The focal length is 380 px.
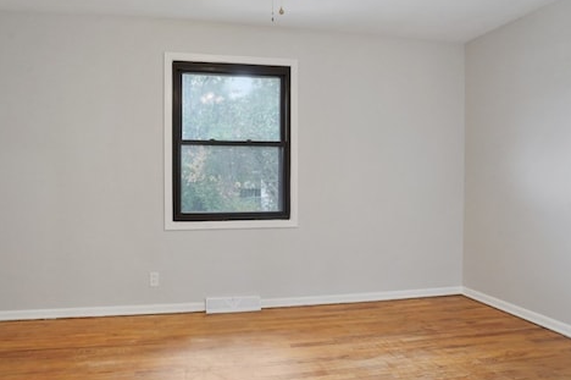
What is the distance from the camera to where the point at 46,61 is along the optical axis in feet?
9.78

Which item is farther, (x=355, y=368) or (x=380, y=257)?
(x=380, y=257)

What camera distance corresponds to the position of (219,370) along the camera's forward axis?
7.54 ft

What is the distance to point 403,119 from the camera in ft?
12.7

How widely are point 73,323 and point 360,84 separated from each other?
3.30 m

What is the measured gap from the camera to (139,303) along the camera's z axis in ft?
10.6

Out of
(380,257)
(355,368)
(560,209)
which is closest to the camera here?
(355,368)

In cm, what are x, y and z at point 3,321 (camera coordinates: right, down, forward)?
(-231, 108, 293)

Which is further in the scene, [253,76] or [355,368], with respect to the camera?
[253,76]

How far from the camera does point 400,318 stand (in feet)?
11.0

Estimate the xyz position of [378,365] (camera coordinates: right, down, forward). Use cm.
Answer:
(57, 110, 246)

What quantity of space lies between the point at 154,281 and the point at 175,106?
5.03 feet

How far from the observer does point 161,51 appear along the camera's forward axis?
3.22m

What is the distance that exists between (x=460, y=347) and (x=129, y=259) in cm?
263

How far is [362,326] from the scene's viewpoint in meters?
3.13

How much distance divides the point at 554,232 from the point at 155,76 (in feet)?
11.4

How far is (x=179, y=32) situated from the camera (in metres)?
3.26

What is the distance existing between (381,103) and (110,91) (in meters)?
2.50

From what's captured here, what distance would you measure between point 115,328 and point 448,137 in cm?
356

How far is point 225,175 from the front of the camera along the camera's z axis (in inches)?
136

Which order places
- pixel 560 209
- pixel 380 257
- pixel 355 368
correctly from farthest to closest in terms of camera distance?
pixel 380 257
pixel 560 209
pixel 355 368

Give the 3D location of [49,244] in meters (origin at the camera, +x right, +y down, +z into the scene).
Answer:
(-1.98, 0.46, 3.04)
